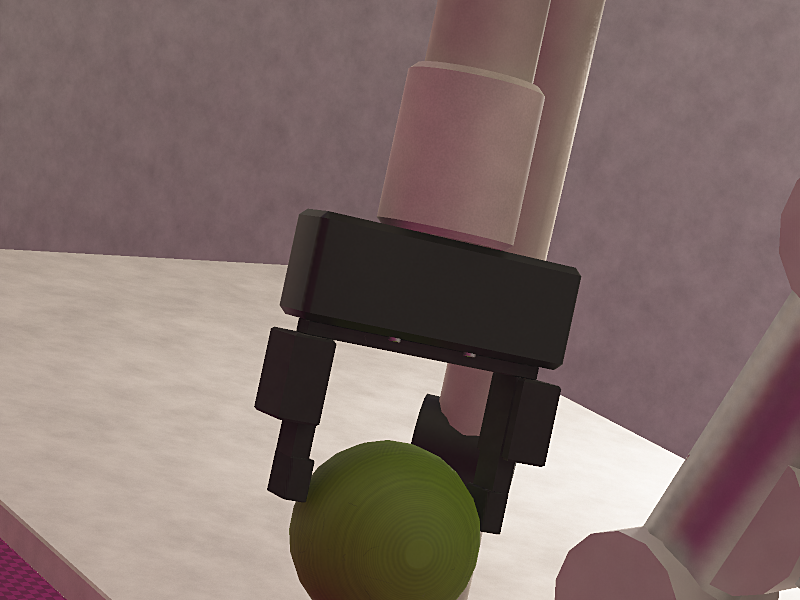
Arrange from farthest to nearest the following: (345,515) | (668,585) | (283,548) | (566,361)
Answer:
1. (566,361)
2. (283,548)
3. (668,585)
4. (345,515)

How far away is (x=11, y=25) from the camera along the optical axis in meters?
5.290

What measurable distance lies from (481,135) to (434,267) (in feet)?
0.185

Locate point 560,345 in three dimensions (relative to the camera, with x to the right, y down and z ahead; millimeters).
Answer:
(67, 19, 801)

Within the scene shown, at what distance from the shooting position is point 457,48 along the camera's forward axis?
77.4cm

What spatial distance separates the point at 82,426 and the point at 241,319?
53.2cm

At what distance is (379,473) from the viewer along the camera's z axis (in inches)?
30.03

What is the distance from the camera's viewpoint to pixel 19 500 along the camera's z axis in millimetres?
1533

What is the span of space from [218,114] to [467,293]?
4.193 metres

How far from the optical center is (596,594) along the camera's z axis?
116.8 centimetres

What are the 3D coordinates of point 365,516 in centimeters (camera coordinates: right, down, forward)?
(-1.4, 8.5, 75.4)

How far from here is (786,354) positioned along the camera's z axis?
108.9cm

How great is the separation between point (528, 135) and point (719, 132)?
3.468 metres

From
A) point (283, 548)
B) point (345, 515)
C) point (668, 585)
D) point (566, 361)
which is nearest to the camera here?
point (345, 515)

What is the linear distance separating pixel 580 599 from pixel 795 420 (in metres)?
0.182

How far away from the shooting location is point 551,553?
167.9cm

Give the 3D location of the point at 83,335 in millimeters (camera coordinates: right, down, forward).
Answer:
(-337, 38, 2049)

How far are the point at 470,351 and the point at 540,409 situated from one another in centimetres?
4.0

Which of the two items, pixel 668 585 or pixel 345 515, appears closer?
pixel 345 515

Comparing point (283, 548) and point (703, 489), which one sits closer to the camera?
point (703, 489)

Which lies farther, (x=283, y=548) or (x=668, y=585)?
(x=283, y=548)

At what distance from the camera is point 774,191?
13.502ft

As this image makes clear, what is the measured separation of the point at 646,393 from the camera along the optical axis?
4313 millimetres
